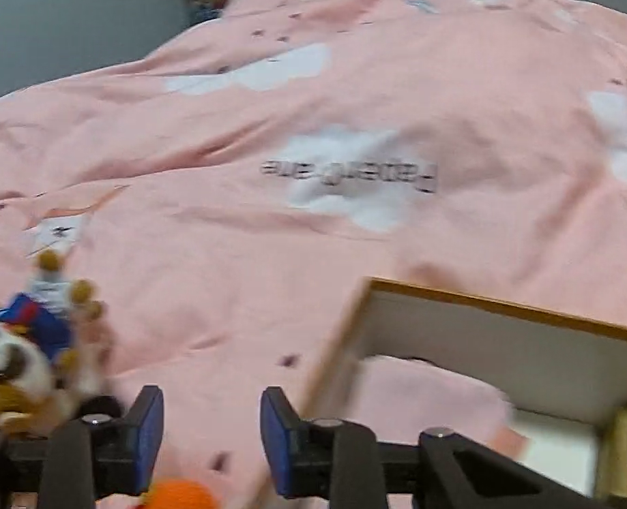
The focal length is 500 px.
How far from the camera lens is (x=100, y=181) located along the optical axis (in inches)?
19.88

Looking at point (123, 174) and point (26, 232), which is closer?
point (26, 232)

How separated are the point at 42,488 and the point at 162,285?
35.1 centimetres

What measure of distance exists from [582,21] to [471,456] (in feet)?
2.90

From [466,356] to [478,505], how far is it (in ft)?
0.74

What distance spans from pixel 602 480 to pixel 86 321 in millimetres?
335

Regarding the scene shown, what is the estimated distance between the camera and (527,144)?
0.42 meters

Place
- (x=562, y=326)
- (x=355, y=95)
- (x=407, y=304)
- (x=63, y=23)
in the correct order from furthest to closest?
(x=63, y=23), (x=355, y=95), (x=407, y=304), (x=562, y=326)

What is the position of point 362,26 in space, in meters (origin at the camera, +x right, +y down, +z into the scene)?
(0.076, -0.303, 0.641)

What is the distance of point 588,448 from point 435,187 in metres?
0.26

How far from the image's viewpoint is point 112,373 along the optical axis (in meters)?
0.36

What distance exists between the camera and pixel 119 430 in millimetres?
94

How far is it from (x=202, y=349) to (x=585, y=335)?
264 millimetres

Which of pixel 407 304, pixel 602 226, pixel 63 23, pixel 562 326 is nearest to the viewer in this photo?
pixel 562 326

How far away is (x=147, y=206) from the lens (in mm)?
469

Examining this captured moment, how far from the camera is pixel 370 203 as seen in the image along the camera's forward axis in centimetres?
47.3

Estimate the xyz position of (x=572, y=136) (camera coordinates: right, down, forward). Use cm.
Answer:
(24.1, -10.7, 41.9)

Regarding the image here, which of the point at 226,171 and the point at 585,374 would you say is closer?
the point at 585,374

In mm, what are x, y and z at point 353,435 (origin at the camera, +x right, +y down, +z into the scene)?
(8, 33, 92)

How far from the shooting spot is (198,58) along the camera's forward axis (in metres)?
0.68

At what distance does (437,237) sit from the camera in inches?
16.69

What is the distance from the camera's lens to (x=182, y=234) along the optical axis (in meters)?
0.44
